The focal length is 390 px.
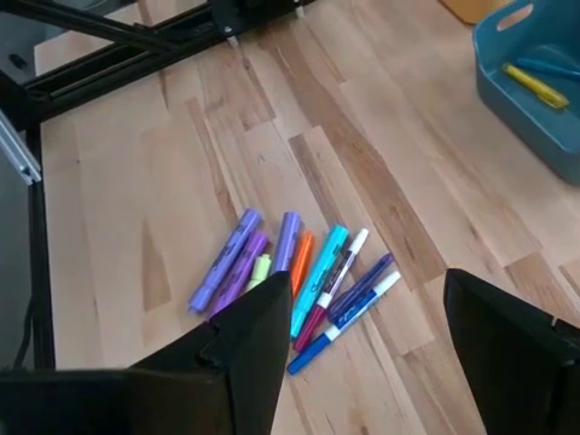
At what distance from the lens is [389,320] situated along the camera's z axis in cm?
35.8

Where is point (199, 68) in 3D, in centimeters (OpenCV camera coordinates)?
(-12.9, -21.7, 58.8)

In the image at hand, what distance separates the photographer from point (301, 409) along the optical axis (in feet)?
1.135

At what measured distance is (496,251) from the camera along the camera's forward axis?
1.172 feet

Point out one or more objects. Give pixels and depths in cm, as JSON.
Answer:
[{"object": "yellow marker", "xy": [537, 83], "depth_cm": 41.1}]

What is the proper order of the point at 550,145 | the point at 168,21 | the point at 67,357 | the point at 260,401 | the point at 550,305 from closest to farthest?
the point at 260,401 → the point at 550,305 → the point at 550,145 → the point at 67,357 → the point at 168,21

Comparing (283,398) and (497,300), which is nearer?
(497,300)

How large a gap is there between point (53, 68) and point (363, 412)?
2.268 feet

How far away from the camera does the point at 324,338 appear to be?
35.7 cm

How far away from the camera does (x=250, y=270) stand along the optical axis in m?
0.408

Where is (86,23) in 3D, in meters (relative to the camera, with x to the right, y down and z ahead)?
(-0.258, -0.248, 0.530)

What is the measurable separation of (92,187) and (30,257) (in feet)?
0.355

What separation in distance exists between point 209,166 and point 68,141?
0.233m

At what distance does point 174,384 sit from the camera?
47 mm

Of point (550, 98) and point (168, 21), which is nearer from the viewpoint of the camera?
point (550, 98)

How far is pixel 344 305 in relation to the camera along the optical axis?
0.369m

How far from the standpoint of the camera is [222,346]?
0.067m

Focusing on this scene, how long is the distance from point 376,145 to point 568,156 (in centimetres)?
19.6
